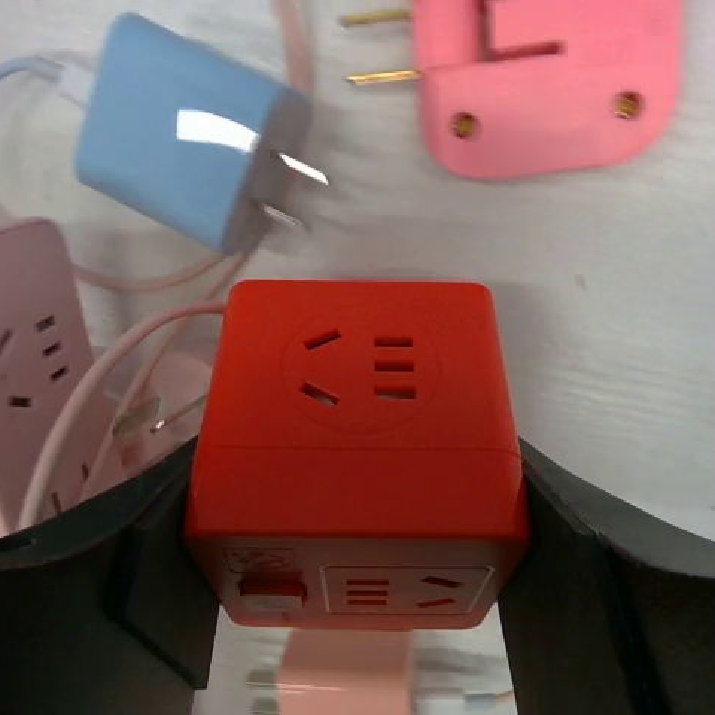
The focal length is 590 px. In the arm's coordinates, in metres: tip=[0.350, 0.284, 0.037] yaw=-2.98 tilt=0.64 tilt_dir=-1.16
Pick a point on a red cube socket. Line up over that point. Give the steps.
Red cube socket: at (362, 417)
Spot straight below the gripper: (359, 437)
Error right in the picture ≈ 0.008 m
Error up in the picture ≈ 0.019 m
Picture right, in the arm's axes = (cos(yaw), sin(yaw)) = (cos(-2.98), sin(-2.98)) = (-0.987, -0.161)
Picture up, in the arm's axes = (-sin(yaw), cos(yaw)) = (0.161, -0.987)
Move = error right * picture right + error up * picture up = 0.008 * (-0.987, -0.161) + 0.019 * (0.161, -0.987) = (-0.005, -0.020) m
New position = tip + move = (0.350, 0.284) + (-0.005, -0.020) = (0.345, 0.264) m
Distance to move = sqrt((-0.005)^2 + (-0.020)^2) = 0.021 m
Already lined up (within 0.02 m)? 0.021 >= 0.02, so no
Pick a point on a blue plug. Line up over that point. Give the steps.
Blue plug: at (183, 131)
Spot straight below the gripper: (359, 437)
Error right in the picture ≈ -0.038 m
Error up in the picture ≈ 0.073 m
Picture right, in the arm's axes = (cos(yaw), sin(yaw)) = (cos(-2.98), sin(-2.98)) = (-0.987, -0.161)
Picture up, in the arm's axes = (-sin(yaw), cos(yaw)) = (0.161, -0.987)
Move = error right * picture right + error up * picture up = -0.038 * (-0.987, -0.161) + 0.073 * (0.161, -0.987) = (0.049, -0.066) m
New position = tip + move = (0.350, 0.284) + (0.049, -0.066) = (0.399, 0.218) m
Distance to move = sqrt(0.049^2 + (-0.066)^2) = 0.082 m
Already lined up (within 0.02 m)? 0.082 >= 0.02, so no
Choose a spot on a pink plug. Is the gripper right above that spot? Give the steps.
Pink plug: at (547, 69)
Spot straight below the gripper: (359, 437)
Error right in the picture ≈ 0.040 m
Error up in the picture ≈ 0.086 m
Picture right, in the arm's axes = (cos(yaw), sin(yaw)) = (cos(-2.98), sin(-2.98)) = (-0.987, -0.161)
Picture up, in the arm's axes = (-sin(yaw), cos(yaw)) = (0.161, -0.987)
Move = error right * picture right + error up * picture up = 0.040 * (-0.987, -0.161) + 0.086 * (0.161, -0.987) = (-0.026, -0.091) m
New position = tip + move = (0.350, 0.284) + (-0.026, -0.091) = (0.324, 0.193) m
Distance to move = sqrt((-0.026)^2 + (-0.091)^2) = 0.095 m
Lined up (within 0.02 m)? 0.095 >= 0.02, so no
